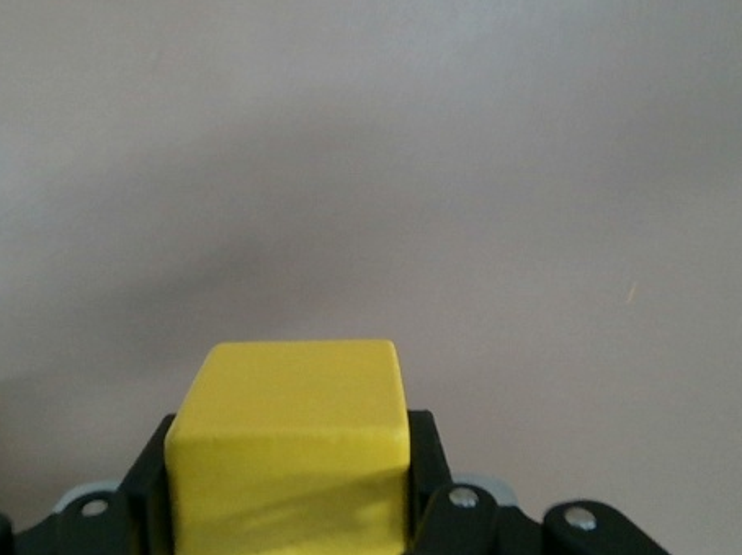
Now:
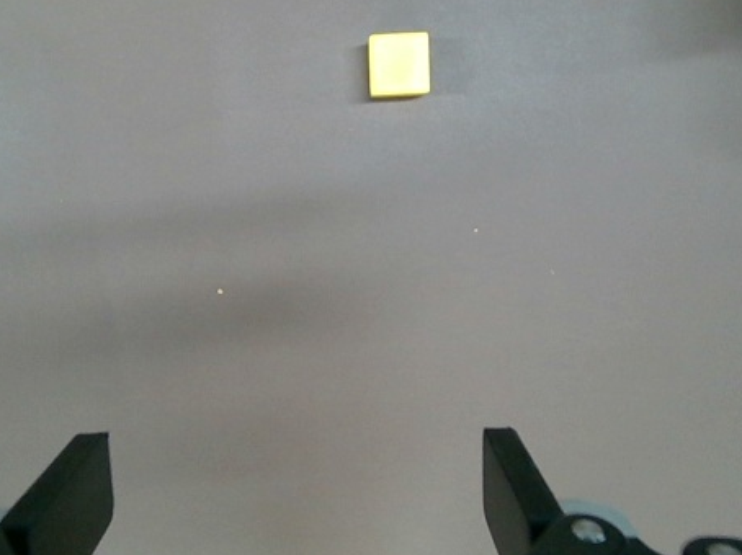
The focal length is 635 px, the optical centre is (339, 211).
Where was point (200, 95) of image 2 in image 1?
[243, 206]
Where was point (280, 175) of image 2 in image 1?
[366, 282]
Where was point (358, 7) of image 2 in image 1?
[422, 49]
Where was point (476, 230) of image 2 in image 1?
[630, 297]
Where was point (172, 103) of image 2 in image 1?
[210, 223]
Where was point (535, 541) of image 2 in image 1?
on the gripper
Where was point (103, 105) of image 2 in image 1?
[126, 243]
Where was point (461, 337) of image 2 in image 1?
[634, 428]
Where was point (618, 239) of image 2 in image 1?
out of view
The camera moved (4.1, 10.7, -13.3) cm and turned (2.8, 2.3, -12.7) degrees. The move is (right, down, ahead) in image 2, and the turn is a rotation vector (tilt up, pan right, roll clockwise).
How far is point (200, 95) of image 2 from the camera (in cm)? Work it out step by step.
In image 1: (243, 206)
Lens distortion: small
Without the rotation = (243, 206) rotated by (-2.8, -2.3, 12.7) degrees = (217, 213)
Disparity in y = 213 - 95 = 118 px
Pixels from centre = 213 - 211 = 2 px
Depth = (focal length × move down - pixels from centre × move ahead) / disparity = (635 × 10.7 - 2 × (-13.3)) / 118 = (6794.5 - (-26.6)) / 118 = 6821.1 / 118 = 57.8 cm
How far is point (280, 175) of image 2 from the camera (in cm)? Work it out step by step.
In image 1: (366, 282)
Lens distortion: small
Without the rotation = (366, 282) rotated by (-2.8, -2.3, 12.7) degrees = (321, 315)
Disparity in y = 315 - 175 = 140 px
Pixels from centre = 315 - 211 = 104 px
Depth = (focal length × move down - pixels from centre × move ahead) / disparity = (635 × 10.7 - 104 × (-13.3)) / 140 = (6794.5 - (-1383.2)) / 140 = 8177.7 / 140 = 58.4 cm
